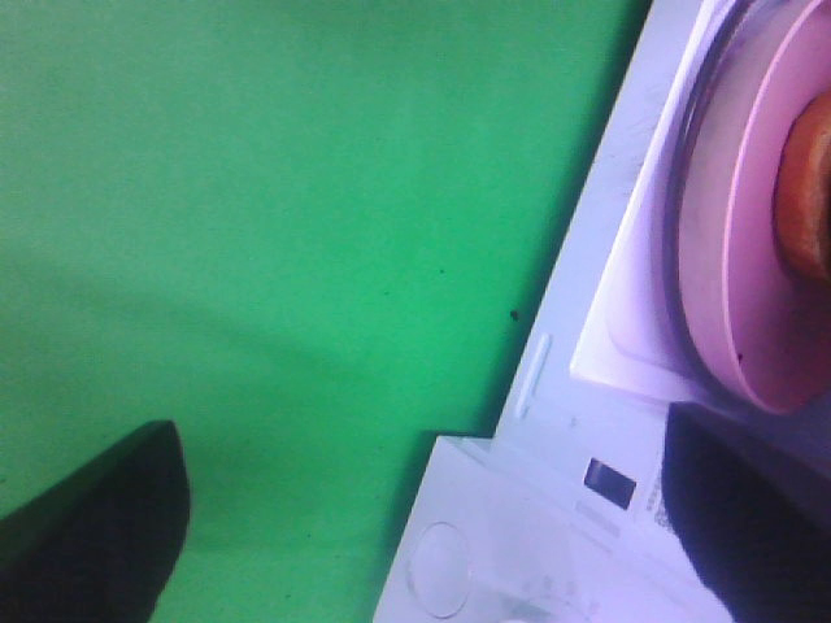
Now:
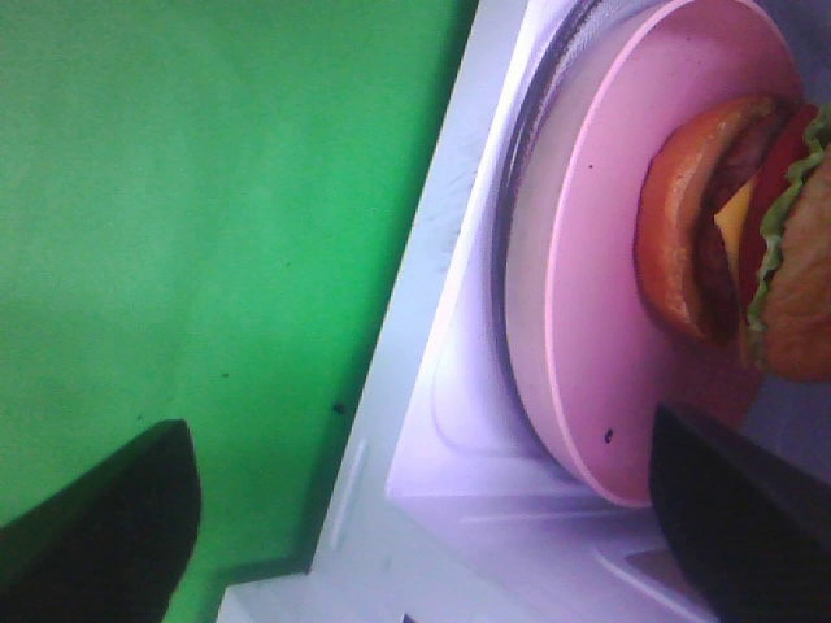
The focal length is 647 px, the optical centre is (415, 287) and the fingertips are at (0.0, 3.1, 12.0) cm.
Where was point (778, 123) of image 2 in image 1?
out of view
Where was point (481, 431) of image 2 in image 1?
[641, 343]
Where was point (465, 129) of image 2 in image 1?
[649, 80]
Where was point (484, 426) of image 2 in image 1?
[644, 340]
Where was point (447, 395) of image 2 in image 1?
[619, 305]
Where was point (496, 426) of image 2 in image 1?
[652, 341]
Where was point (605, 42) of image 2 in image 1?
[779, 13]
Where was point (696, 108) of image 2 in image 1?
out of view
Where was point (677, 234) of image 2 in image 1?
[818, 180]
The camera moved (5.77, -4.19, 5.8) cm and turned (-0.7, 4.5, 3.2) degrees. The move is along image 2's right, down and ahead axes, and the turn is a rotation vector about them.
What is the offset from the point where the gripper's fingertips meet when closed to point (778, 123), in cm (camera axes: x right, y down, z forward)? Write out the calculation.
Match in image 1: out of view, so can't triangulate
Estimated depth: about 28.8 cm
Right of the camera: about 15.9 cm
Down from the camera: about -7.2 cm
From the fingertips = (right, down, depth) - fingertips = (15.9, -7.2, 28.8) - (0.0, 3.1, 12.0) = (15.9, -10.3, 16.8) cm
Would the fingertips close on that exact spot? no
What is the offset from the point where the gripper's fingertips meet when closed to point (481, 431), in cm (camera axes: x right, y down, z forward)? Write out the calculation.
Match in image 1: (641, 343)
Lens distortion: small
Corrected for the turn = (641, 343) rotated by (0.7, -4.5, -3.2) degrees = (588, 323)
Shift in y = 323 - 431 = -108 px
Pixels from centre = 323 - 287 = 36 px
Depth = (focal length * move down - pixels from centre * move ahead) / shift = (647 * (-4.19) - 36 * 5.8) / (-108) = (-2710.93 - 208.8) / (-108) = -2919.73 / (-108) = 27.0 cm
Right of the camera = (x - centre x) * depth / focal length = (481 - 415) * 27.0 / 647 = 2.8 cm
Down from the camera = (y - centre y) * depth / focal length = (431 - 287) * 27.0 / 647 = 6.0 cm
From the fingertips = (right, down, depth) - fingertips = (2.8, 6.0, 27.0) - (0.0, 3.1, 12.0) = (2.8, 2.9, 15.0) cm
Would the fingertips close on that exact spot? no
